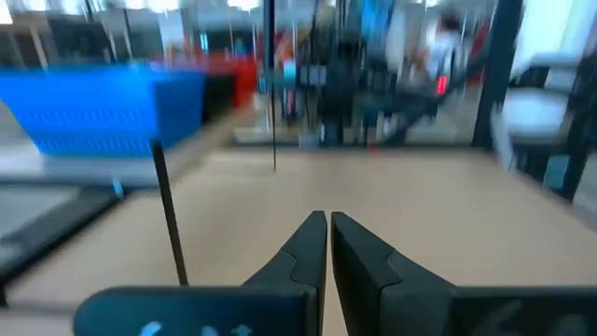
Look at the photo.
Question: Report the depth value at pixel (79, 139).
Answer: Its depth is about 0.273 metres.

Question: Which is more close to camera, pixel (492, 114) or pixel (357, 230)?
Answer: Pixel (357, 230) is nearer.

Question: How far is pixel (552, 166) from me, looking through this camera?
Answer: Around 0.701 metres.

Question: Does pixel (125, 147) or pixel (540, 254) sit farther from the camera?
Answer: It's pixel (540, 254).

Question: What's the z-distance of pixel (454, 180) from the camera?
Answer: It's 0.583 metres away.

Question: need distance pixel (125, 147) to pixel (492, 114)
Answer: Straight line: 0.753 metres.

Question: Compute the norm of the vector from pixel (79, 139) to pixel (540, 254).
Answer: approx 0.532 metres

